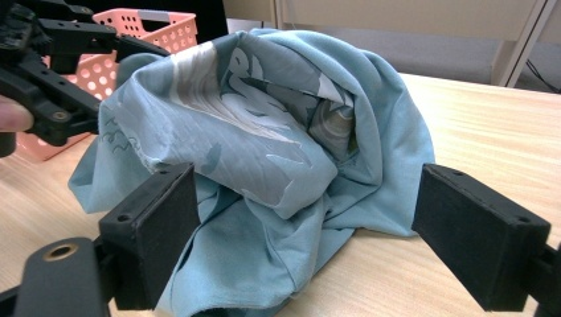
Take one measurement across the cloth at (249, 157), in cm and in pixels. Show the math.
Actual size ≈ 13.8 cm
Edges: (189, 50), (314, 272)
Apparent size = √((314 − 189)² + (272 − 50)²) = 255 px
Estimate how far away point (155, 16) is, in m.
0.49
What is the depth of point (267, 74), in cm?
18.3
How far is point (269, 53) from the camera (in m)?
0.17
